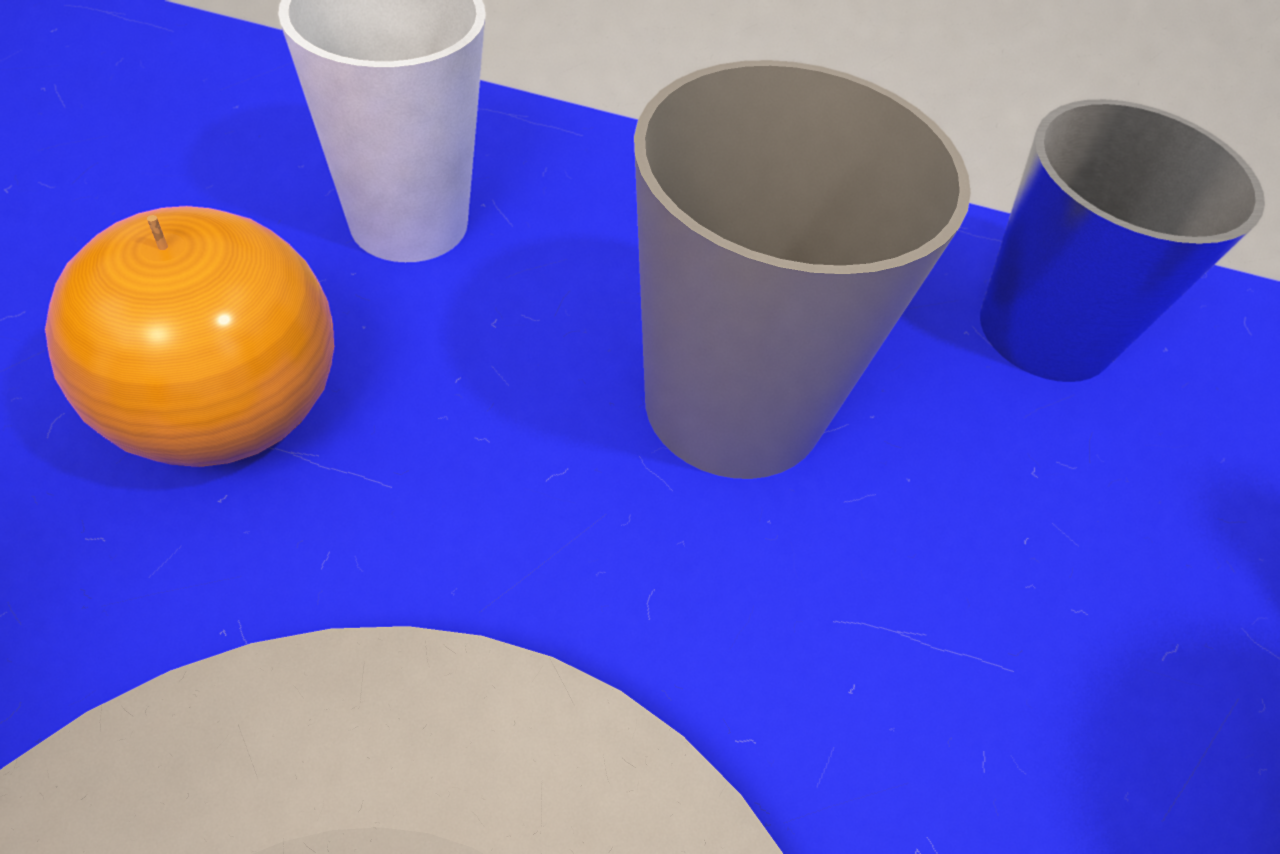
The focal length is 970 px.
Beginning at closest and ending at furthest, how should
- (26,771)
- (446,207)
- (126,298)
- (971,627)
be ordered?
(26,771) → (126,298) → (971,627) → (446,207)

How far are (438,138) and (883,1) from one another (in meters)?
1.794

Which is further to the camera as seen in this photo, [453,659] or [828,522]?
[828,522]

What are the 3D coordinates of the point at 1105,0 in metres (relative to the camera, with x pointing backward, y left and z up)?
(-1.967, -0.947, 0.868)

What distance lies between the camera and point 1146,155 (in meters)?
0.352

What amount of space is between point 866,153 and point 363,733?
221 mm

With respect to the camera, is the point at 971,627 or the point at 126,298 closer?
the point at 126,298

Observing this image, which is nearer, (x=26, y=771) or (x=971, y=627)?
(x=26, y=771)

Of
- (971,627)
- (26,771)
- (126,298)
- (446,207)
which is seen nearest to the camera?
(26,771)

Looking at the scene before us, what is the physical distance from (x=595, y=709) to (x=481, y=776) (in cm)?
3.4

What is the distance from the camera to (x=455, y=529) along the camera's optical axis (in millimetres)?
304

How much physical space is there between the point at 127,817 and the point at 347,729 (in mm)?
53

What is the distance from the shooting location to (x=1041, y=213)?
12.73 inches

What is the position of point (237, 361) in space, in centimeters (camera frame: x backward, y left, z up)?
(-26.5, 11.0, 1.8)

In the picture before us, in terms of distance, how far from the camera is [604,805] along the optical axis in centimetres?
24.6

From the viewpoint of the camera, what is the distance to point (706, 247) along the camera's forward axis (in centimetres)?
24.0

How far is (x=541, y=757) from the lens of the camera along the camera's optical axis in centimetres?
25.2

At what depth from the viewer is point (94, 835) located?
0.231 meters

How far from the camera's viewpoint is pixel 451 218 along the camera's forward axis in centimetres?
36.7

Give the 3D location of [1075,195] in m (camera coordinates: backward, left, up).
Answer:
(-0.308, -0.139, 0.074)

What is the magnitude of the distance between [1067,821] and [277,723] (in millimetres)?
215

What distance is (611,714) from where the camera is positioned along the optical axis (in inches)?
10.16

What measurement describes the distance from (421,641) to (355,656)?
0.70 inches
